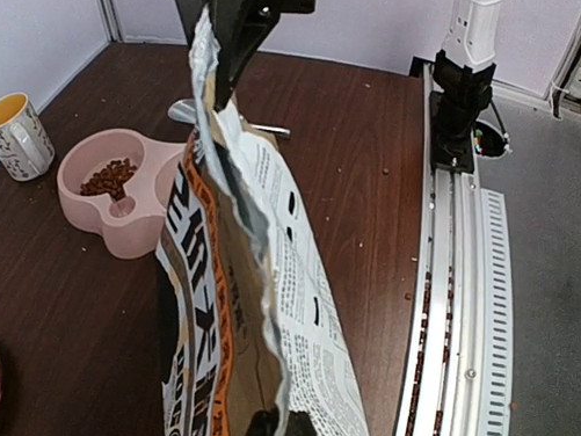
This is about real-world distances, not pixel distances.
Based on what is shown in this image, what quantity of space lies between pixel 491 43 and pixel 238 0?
41.5cm

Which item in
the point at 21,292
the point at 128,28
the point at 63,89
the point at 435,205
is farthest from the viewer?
the point at 128,28

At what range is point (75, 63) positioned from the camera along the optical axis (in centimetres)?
73.8

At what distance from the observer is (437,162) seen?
1.805 ft

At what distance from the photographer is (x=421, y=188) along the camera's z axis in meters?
0.533

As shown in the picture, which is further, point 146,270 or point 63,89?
point 63,89

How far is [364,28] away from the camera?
71.5 cm

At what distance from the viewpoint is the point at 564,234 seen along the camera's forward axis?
487mm

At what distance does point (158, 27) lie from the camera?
0.811 meters

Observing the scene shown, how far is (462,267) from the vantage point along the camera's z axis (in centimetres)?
45.4

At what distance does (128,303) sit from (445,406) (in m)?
0.370

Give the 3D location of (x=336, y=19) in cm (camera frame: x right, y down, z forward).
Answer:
(9.5, -40.0, 71.4)

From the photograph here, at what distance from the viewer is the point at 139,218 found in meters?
0.425

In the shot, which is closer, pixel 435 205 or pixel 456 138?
pixel 435 205

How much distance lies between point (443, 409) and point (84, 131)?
67.1cm

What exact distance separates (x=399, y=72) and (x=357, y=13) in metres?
0.159

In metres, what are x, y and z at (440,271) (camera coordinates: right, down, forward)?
(0.183, 0.065, 0.451)

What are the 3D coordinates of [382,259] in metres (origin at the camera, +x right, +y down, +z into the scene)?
(0.111, 0.049, 0.462)

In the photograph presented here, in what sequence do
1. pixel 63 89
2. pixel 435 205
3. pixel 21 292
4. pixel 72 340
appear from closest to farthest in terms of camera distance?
pixel 72 340 < pixel 21 292 < pixel 435 205 < pixel 63 89

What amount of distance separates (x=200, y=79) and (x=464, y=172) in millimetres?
489

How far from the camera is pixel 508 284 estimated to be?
43.8 centimetres

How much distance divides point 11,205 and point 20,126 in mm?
131

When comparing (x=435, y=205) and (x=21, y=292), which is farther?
(x=435, y=205)
